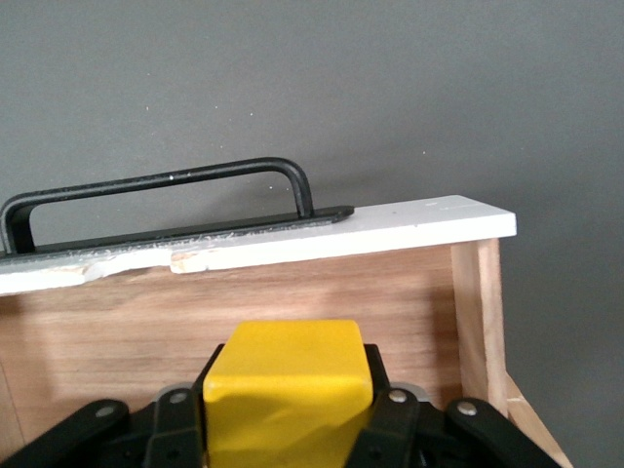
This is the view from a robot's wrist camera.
Query: Kindly provide the distance between the surface at (536, 200) and the surface at (150, 437). (Unit: cm)
Result: 33.0 cm
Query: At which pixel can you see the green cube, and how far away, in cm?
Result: I don't see any green cube in this image.
Query: How far off is the surface at (526, 178) from whoever took this picture? (Unit: cm)
Result: 31.6 cm
Query: quick q: the long black bar handle seen at (154, 182) farther from cam than the surface at (428, 386)?
Result: no
Query: Where in the image can you see the small bright yellow cube?
Result: (288, 380)
